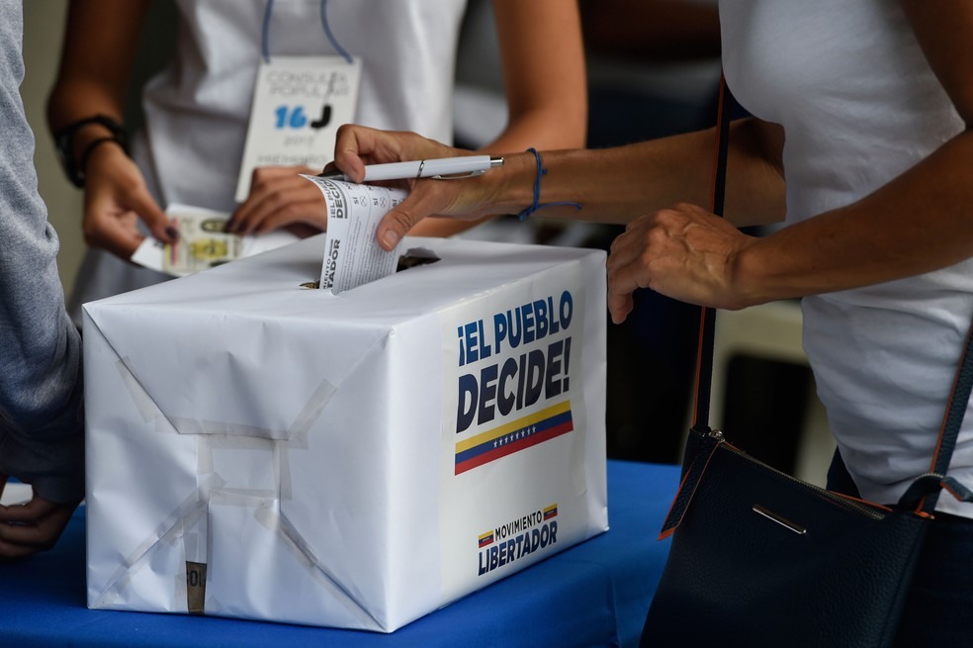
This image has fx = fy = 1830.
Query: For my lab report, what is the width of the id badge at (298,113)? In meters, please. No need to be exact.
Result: 0.1
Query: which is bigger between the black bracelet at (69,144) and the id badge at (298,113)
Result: id badge
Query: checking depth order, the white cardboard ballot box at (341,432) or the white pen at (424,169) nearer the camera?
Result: white cardboard ballot box
